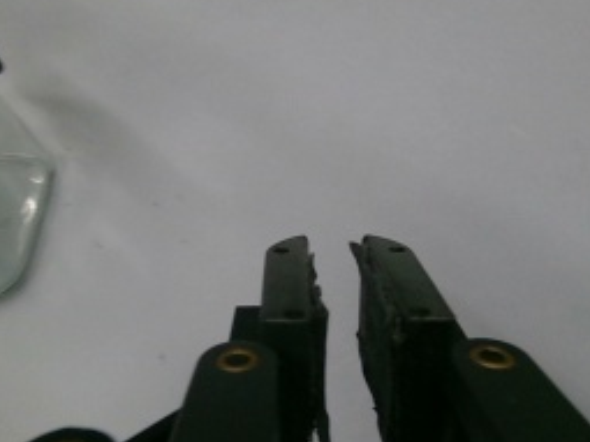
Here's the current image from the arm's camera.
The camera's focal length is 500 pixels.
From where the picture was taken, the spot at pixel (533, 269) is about 0.176 m away.
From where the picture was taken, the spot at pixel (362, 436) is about 0.156 m away.
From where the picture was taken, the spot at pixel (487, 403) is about 0.060 m away.
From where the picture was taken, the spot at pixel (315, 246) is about 0.187 m away.
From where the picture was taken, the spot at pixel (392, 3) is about 0.244 m away.
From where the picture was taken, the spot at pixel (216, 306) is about 0.179 m away.
